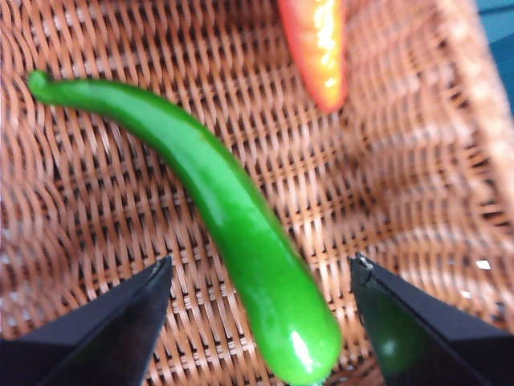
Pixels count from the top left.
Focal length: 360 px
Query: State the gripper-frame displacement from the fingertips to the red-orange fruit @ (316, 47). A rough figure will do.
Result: 2 cm to the right, 8 cm up and 5 cm forward in the hand's frame.
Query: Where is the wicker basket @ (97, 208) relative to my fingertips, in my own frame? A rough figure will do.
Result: Estimate: 8 cm to the left, 1 cm up and 4 cm forward.
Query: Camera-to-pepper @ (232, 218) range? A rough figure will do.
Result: Roughly 14 cm.
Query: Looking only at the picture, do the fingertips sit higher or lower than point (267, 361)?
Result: In the picture, the fingertips appear higher than point (267, 361).
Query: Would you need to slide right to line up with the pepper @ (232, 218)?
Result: nope
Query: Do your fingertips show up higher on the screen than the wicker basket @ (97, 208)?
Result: Nope.
